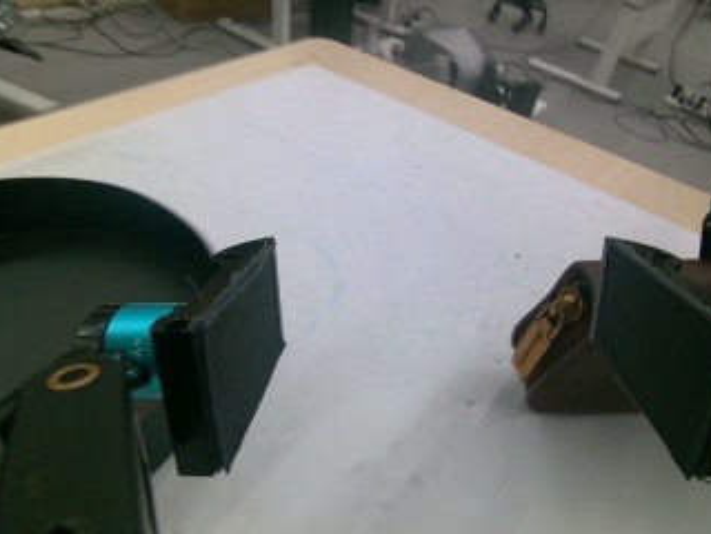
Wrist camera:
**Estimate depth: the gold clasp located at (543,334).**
approx. 178 millimetres

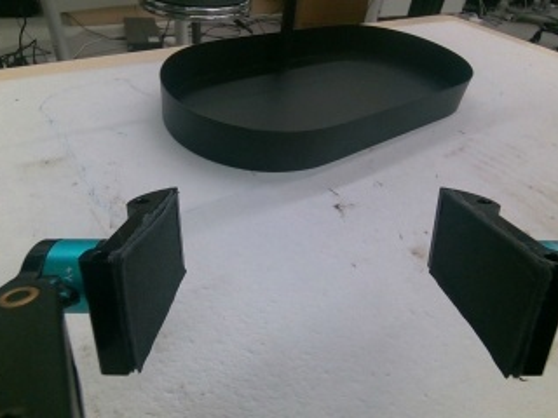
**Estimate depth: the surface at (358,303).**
approx. 178 millimetres

